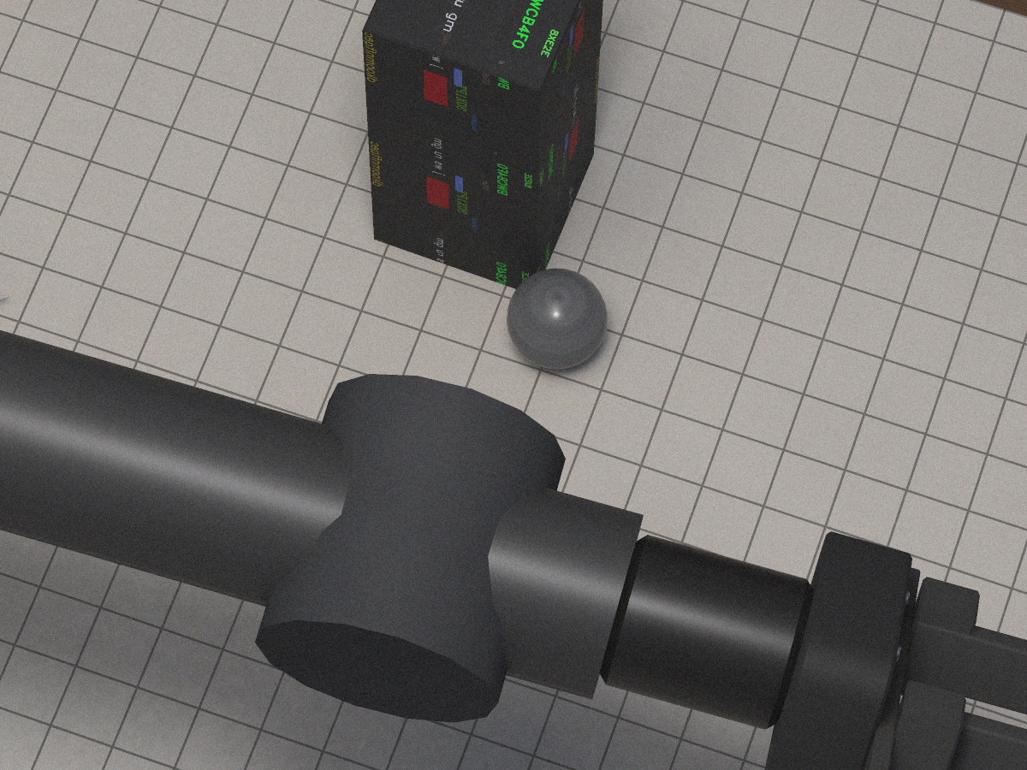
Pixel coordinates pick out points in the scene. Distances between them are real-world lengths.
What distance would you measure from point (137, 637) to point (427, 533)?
295 mm

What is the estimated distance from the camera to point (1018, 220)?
156.2cm

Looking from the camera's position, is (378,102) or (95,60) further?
(95,60)

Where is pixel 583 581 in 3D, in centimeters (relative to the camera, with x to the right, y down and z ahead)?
(2.2, 6.3, 122.9)

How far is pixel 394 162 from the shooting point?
1483mm

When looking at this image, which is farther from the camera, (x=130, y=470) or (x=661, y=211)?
(x=661, y=211)

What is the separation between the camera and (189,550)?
1.236 metres

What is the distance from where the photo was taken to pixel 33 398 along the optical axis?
1.231 m

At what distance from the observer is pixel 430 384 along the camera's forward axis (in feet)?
4.078

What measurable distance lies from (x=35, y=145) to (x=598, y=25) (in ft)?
0.836

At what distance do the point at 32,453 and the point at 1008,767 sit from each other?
326 mm

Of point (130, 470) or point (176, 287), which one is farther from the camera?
point (176, 287)

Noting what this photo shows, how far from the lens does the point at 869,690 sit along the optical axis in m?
1.208

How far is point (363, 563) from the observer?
3.997 feet

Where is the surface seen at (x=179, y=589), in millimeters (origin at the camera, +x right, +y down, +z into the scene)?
(-130, 79, 1496)

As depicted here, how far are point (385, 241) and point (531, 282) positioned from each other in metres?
0.074

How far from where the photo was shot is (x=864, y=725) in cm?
121.3

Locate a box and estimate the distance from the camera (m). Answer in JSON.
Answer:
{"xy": [480, 127], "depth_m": 1.428}
